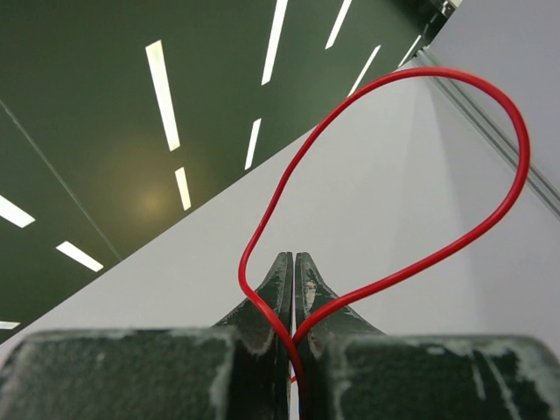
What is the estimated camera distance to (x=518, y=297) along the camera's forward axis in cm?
76.3

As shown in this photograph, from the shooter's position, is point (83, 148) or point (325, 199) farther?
point (83, 148)

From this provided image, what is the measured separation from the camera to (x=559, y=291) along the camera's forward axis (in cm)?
78.1

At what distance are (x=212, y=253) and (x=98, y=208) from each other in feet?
7.49

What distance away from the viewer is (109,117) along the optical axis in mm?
2272

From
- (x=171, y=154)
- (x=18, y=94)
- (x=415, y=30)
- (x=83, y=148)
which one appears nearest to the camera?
(x=18, y=94)

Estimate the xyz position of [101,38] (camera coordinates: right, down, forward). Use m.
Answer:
(-0.905, -0.868, 1.955)

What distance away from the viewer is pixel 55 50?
1.86 meters

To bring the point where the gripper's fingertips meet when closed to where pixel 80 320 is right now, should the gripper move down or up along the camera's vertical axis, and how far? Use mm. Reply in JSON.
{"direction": "down", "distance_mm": 166}

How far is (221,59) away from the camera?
8.232 feet

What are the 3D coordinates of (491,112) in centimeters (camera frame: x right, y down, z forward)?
(49.2, -22.7, 85.1)

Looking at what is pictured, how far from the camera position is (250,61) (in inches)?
105.14

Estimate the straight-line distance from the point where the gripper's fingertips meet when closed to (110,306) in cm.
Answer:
60.4

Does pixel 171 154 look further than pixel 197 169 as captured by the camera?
No

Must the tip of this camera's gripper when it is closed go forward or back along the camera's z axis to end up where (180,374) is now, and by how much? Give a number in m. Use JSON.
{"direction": "back", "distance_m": 0.118}

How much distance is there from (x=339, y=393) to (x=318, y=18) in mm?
3142

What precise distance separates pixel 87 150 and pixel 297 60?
165.7 cm

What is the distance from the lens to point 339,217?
0.77 m

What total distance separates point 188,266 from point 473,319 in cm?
56.8

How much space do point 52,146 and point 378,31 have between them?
2.77m

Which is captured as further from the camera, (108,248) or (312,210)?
(108,248)

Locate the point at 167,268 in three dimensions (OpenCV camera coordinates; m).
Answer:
(-0.201, 0.104, 0.689)

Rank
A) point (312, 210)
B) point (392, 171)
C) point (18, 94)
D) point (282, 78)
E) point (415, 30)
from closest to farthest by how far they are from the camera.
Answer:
point (312, 210) → point (392, 171) → point (18, 94) → point (282, 78) → point (415, 30)

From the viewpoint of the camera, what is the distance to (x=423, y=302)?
731 mm

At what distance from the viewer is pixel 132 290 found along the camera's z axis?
668 millimetres

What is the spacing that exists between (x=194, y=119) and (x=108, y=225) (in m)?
1.01

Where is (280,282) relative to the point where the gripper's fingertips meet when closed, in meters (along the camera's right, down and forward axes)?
(-0.006, 0.001, -0.042)
